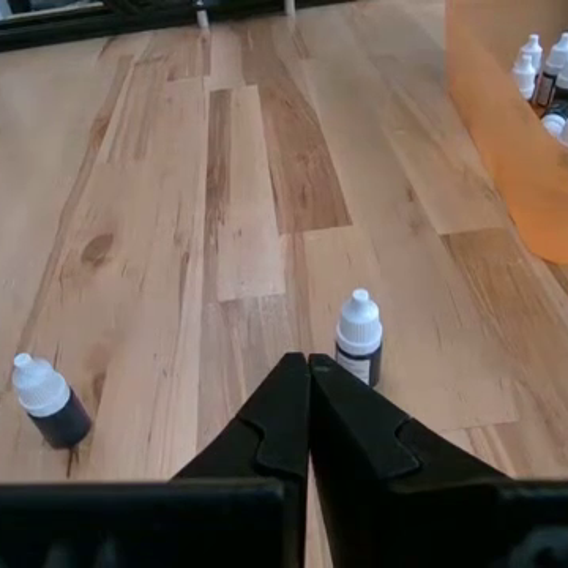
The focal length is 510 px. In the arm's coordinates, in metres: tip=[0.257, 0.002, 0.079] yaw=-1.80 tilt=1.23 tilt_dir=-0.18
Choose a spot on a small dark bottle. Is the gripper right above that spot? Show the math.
Small dark bottle: pixel (49, 401)
Going straight down, the gripper lands at: (327, 555)
Gap right in the image: about -0.099 m
Gap up in the image: about 0.047 m
Image right, in the arm's axes = (cos(yaw), sin(yaw)) = (cos(-1.80), sin(-1.80)) = (-0.227, -0.974)
Image up, in the arm's axes = (-sin(yaw), cos(yaw)) = (0.974, -0.227)
Move = gap right * image right + gap up * image up = -0.099 * (-0.227, -0.974) + 0.047 * (0.974, -0.227) = (0.068, 0.086) m
Target = tip + move = (0.257, 0.002) + (0.068, 0.086) = (0.325, 0.088) m
Length of the move = sqrt(0.068^2 + 0.086^2) = 0.110 m
Lined up (within 0.02 m)? 0.110 >= 0.02, so no
